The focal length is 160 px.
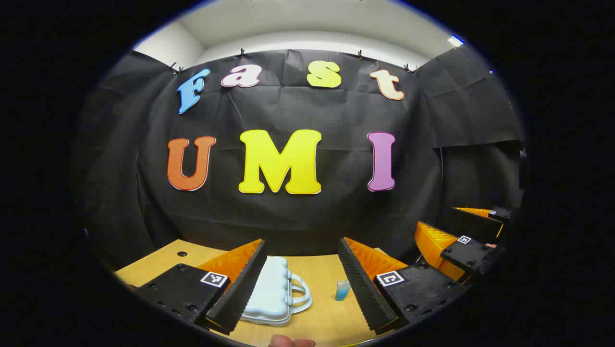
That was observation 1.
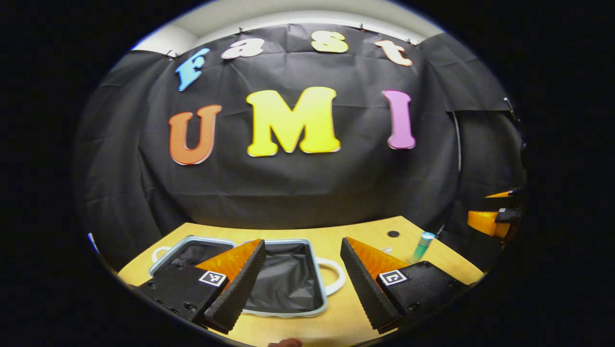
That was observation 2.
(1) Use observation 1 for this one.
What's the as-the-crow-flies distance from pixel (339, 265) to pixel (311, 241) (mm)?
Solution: About 153 millimetres.
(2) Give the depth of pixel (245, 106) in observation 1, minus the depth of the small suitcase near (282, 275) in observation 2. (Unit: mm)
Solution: 212 millimetres.
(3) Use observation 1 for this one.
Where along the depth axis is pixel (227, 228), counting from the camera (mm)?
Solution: About 495 millimetres.
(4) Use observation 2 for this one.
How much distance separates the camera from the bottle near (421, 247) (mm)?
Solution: About 256 millimetres.
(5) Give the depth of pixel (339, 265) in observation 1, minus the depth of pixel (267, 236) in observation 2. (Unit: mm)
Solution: -77 millimetres.
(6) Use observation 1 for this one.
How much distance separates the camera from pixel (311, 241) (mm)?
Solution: About 522 millimetres.
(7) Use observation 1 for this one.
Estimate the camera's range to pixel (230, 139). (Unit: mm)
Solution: About 504 millimetres.
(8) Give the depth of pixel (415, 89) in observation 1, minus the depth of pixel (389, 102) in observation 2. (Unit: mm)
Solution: 98 millimetres.
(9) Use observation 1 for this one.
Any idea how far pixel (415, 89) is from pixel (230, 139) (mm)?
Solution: About 1006 millimetres.
